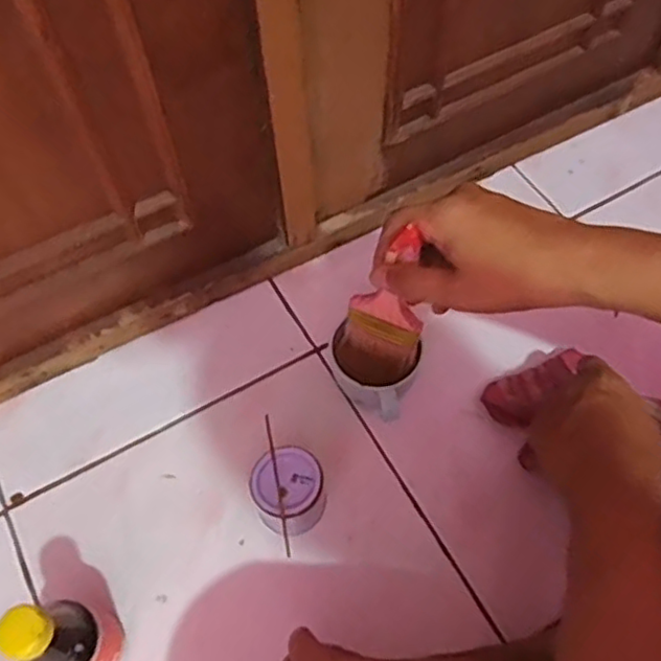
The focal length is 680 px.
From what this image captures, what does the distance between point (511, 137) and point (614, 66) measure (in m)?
0.138

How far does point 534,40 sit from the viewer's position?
2.058 feet

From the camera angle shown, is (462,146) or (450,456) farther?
(462,146)

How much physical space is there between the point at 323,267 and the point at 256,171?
141 millimetres

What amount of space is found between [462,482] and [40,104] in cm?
42.7

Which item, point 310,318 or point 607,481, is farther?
point 310,318

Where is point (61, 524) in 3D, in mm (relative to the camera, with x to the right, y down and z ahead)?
(-222, 160, 557)

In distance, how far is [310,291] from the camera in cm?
66.9

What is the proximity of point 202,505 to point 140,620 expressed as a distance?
9.8cm

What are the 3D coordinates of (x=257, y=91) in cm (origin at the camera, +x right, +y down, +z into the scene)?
(-5.5, -18.1, 51.2)

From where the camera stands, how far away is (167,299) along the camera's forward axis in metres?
0.624

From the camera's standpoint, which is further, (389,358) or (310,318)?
(310,318)

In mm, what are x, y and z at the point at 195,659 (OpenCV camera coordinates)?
(-101, 244, 502)

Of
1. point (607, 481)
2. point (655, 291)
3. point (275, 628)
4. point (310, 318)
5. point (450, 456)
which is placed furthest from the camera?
point (310, 318)

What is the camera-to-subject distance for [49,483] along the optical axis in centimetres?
57.3

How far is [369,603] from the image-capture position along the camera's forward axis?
0.528m

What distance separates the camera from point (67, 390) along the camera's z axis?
613mm

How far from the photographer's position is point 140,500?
57.0 cm

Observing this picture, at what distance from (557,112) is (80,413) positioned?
1.869 feet

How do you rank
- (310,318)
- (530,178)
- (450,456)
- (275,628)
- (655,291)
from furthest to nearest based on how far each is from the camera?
(530,178)
(310,318)
(450,456)
(275,628)
(655,291)

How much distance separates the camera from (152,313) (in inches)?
24.62

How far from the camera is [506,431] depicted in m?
0.590

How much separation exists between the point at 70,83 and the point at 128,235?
5.75 inches
